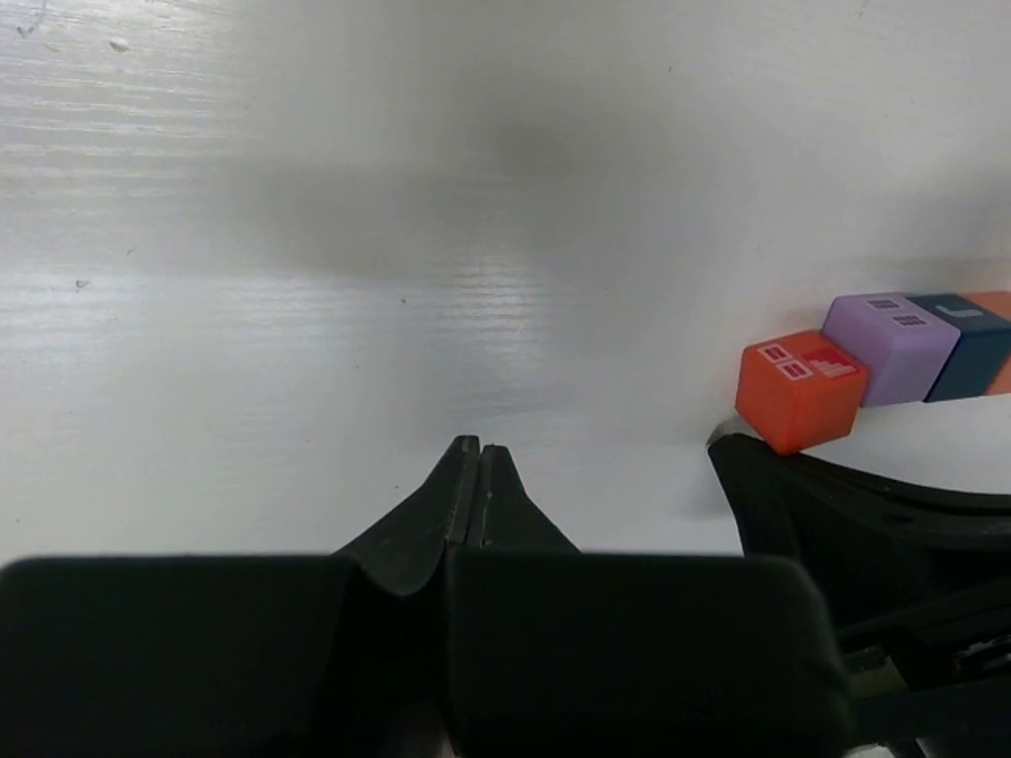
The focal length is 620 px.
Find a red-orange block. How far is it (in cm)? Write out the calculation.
Pixel: (800, 390)
Edge pixels: (736, 409), (868, 372)
Span in the image = sqrt((868 - 736)**2 + (409 - 372)**2) = 137 px
True span ~ 4.6 cm
Distance = focal length * true span / span in the image = 620 * 4.6 / 137 = 20.8 cm
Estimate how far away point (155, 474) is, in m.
0.183
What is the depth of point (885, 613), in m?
0.183
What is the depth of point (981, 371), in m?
0.224
